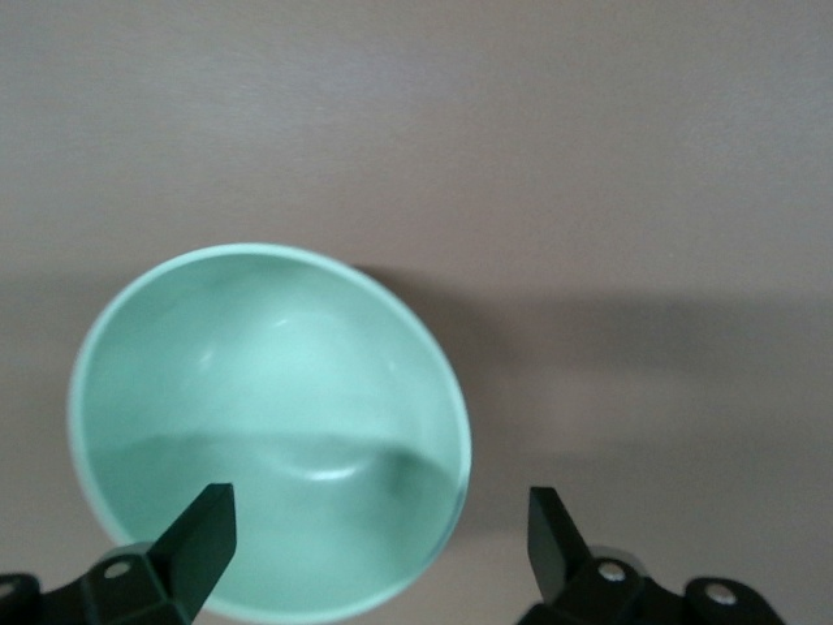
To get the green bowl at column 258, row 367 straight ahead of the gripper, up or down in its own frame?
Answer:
Move the gripper up.
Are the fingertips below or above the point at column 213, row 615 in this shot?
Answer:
The fingertips appear above the point at column 213, row 615 in the shot.
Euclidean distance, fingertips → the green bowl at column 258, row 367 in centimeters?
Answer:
The gap is 8.1 centimeters.
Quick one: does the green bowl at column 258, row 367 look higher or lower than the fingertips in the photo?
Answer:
The green bowl at column 258, row 367 is higher in the photo.
